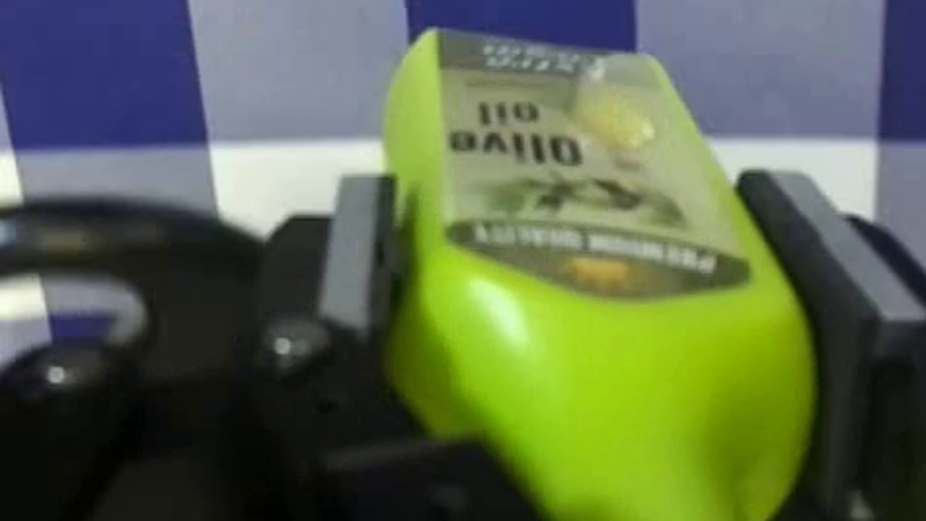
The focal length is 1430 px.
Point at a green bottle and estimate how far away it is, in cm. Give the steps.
Pixel: (603, 348)
Opposite edges: (404, 289), (810, 340)
Size in pixels = √((810 - 404)² + (340 - 289)²) = 409 px
True size ≈ 4.0 cm
Depth = focal length × true size / size in pixels = 1430 × 4.0 / 409 = 14.0 cm
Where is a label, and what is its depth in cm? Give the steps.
Pixel: (578, 192)
Opposite edges: (448, 154), (712, 188)
Size in pixels = √((712 - 448)² + (188 - 154)²) = 266 px
True size ≈ 3.0 cm
Depth = focal length × true size / size in pixels = 1430 × 3.0 / 266 = 16.1 cm
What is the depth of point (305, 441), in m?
0.11
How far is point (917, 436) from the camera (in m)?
0.12
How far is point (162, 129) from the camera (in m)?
0.30
